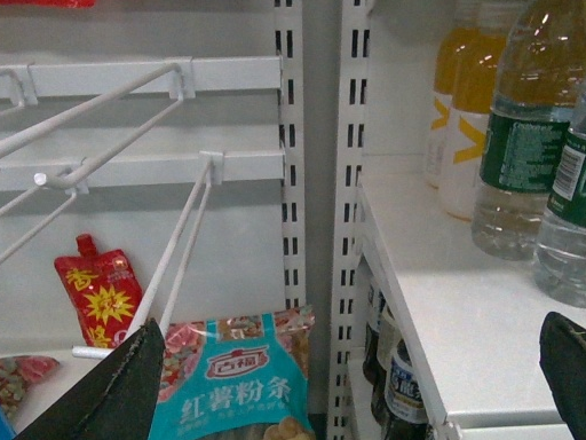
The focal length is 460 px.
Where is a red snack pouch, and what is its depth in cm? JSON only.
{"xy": [100, 283], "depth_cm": 56.2}
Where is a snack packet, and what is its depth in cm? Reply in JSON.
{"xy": [230, 429], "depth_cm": 46.0}
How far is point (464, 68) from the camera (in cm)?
38.3
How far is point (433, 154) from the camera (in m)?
0.478
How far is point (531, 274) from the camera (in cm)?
35.5
